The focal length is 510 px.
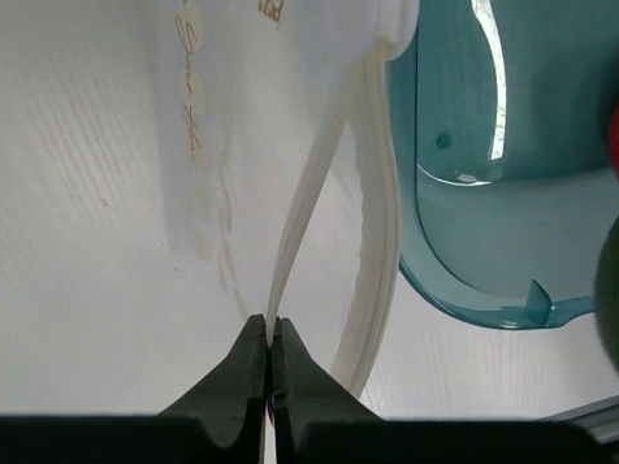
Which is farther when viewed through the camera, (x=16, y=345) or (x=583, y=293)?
(x=16, y=345)

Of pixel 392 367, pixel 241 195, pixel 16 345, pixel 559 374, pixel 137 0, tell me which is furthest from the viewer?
pixel 559 374

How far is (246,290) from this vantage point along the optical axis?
29.1cm

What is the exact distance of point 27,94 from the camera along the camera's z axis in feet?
0.74

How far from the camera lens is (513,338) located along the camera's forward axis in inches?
13.82

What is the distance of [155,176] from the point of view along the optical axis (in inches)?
10.01

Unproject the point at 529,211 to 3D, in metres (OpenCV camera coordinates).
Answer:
(0.123, -0.011, 0.292)

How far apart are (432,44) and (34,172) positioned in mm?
203

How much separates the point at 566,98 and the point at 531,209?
0.06 metres

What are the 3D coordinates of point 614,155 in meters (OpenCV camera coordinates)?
(0.153, -0.038, 0.265)

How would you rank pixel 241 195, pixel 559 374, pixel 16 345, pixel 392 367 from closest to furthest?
1. pixel 241 195
2. pixel 16 345
3. pixel 392 367
4. pixel 559 374

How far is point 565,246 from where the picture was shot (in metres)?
0.27

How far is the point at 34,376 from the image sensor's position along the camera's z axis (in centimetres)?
29.0

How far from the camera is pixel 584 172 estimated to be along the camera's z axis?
0.30 m

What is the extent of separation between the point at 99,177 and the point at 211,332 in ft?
0.37

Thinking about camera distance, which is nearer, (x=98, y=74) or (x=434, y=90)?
(x=98, y=74)

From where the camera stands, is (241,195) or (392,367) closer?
(241,195)

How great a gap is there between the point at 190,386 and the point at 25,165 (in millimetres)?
164

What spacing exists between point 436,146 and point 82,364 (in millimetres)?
240

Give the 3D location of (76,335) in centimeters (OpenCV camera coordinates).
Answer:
(-13.6, 6.1, 28.5)

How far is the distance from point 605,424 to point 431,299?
29.5cm

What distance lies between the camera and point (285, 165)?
0.25 metres

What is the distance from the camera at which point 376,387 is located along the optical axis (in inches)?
13.67
